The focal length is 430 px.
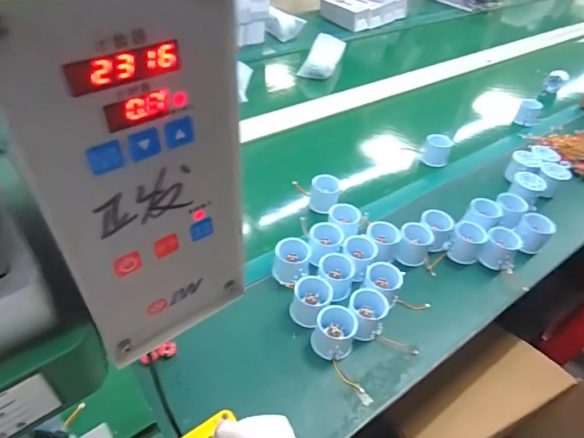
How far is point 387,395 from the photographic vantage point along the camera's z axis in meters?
0.546

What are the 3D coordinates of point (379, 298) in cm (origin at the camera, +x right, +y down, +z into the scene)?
(12.3, 11.1, 59.8)

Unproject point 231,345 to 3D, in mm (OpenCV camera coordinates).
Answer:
(-82, 173, 582)

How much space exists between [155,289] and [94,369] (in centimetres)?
4.7

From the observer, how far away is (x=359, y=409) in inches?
20.79

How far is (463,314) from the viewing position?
0.645m

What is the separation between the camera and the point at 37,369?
0.177 m

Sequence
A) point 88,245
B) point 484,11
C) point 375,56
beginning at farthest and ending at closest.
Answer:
point 484,11, point 375,56, point 88,245

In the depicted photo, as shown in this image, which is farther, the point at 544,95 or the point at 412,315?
the point at 544,95

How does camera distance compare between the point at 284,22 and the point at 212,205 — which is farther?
the point at 284,22

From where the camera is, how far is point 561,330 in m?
1.330

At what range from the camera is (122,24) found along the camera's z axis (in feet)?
0.435

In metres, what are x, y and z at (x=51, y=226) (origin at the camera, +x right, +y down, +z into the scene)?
(-0.087, 0.003, 0.153)

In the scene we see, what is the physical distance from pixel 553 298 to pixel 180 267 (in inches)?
60.56

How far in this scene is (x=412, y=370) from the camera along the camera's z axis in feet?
1.879

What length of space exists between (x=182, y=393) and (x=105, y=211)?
0.417 m

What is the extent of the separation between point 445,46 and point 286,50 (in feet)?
3.561

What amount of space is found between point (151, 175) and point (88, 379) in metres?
0.111

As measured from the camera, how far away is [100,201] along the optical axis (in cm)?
16.4

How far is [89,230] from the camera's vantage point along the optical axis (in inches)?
6.61

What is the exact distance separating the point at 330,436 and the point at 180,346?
0.719 ft

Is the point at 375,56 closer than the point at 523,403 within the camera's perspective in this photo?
No

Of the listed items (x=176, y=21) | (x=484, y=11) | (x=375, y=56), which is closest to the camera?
(x=176, y=21)
